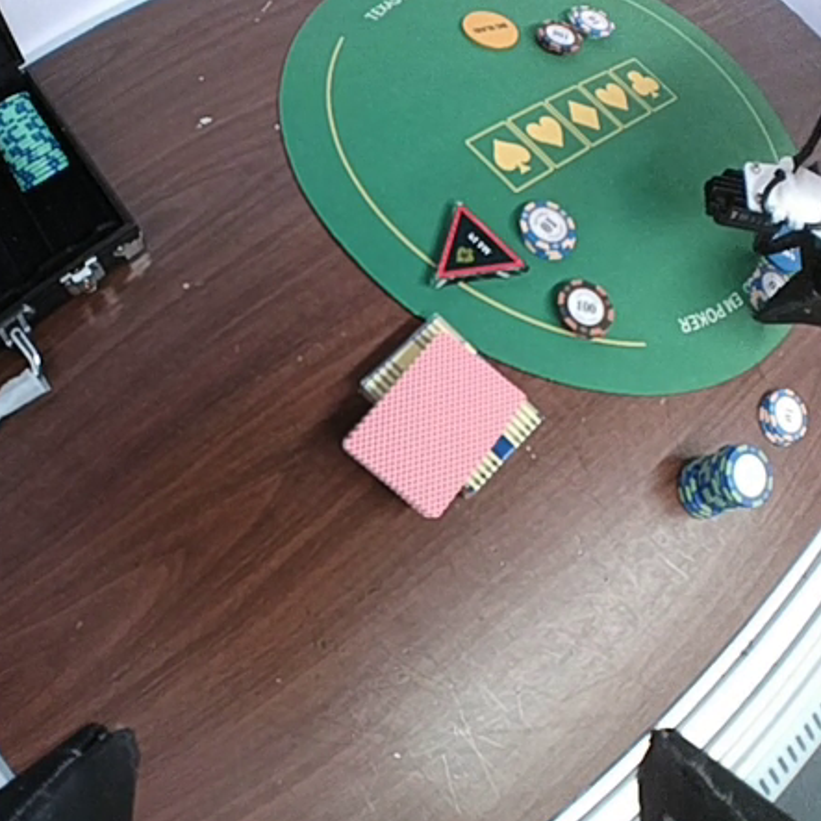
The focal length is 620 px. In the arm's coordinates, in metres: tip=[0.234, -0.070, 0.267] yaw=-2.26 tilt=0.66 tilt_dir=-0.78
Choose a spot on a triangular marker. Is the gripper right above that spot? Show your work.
Triangular marker: pixel (475, 252)
Going straight down, the gripper lands at: (345, 647)
Gap right in the image ≈ 0.080 m
Gap up in the image ≈ 0.246 m
Image right, in the arm's axes = (cos(yaw), sin(yaw)) = (cos(-2.26), sin(-2.26)) = (-0.636, -0.772)
Image up, in the arm's axes = (-sin(yaw), cos(yaw)) = (0.772, -0.636)
Move = gap right · image right + gap up · image up = 0.080 · (-0.636, -0.772) + 0.246 · (0.772, -0.636) = (0.139, -0.218) m
Goal = tip + move = (0.234, -0.070) + (0.139, -0.218) = (0.373, -0.288) m
Distance to move = √(0.139² + (-0.218)²) = 0.259 m
Lined up (within 0.02 m)? 0.259 ≥ 0.02, so no
